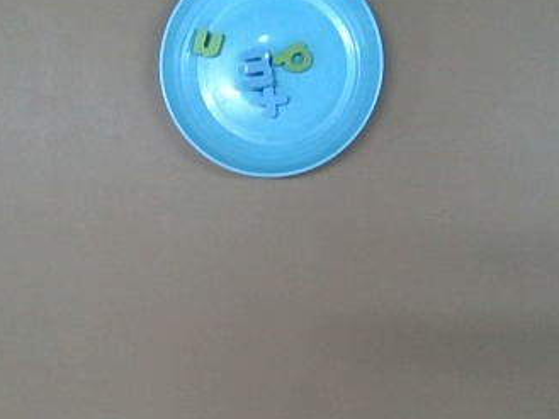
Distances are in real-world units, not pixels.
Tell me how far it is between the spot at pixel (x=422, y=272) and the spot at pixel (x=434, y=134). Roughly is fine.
around 13 cm
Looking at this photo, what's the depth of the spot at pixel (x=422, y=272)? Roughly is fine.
around 63 cm
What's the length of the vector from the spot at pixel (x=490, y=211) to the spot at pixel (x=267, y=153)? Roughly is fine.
around 21 cm
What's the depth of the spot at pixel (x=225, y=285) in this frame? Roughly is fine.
around 63 cm
